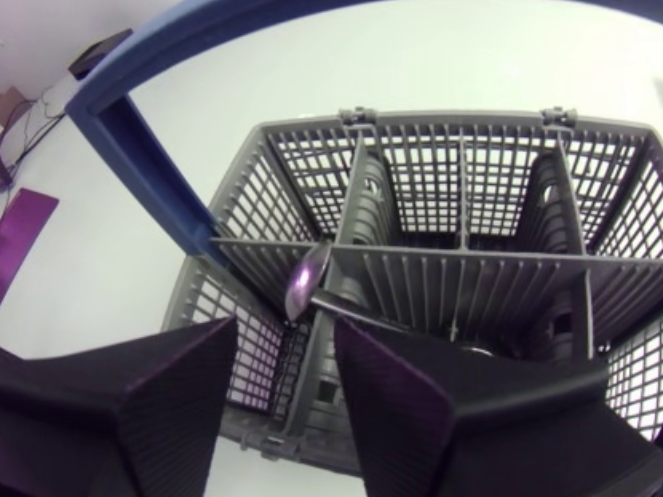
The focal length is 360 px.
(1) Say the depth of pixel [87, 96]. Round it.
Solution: roughly 3 in
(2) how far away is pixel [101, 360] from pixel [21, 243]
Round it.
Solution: roughly 24 in
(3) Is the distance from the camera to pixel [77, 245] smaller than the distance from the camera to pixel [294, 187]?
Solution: no
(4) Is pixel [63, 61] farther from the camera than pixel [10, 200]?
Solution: yes
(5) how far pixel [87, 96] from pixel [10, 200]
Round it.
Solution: roughly 31 in
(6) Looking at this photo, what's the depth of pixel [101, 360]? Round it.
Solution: roughly 2 in
